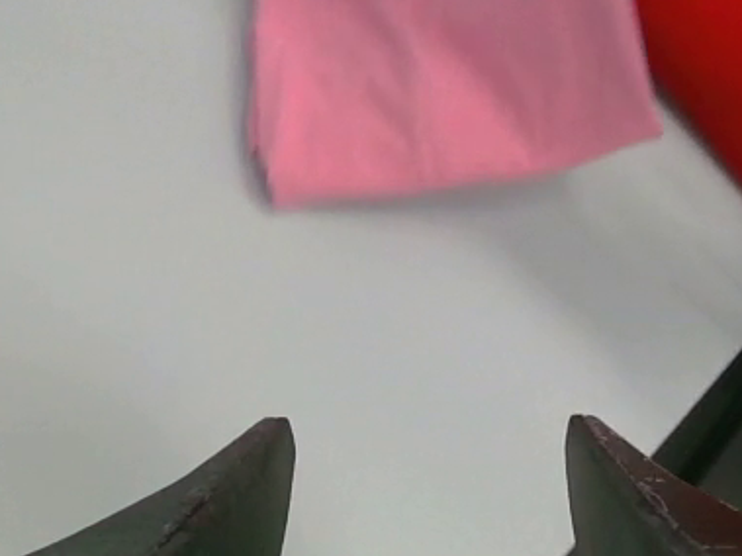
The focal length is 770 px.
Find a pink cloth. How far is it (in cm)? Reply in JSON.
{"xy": [449, 40], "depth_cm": 42.9}
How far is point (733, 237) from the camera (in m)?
0.533
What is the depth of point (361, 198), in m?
0.454
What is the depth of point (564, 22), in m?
0.398
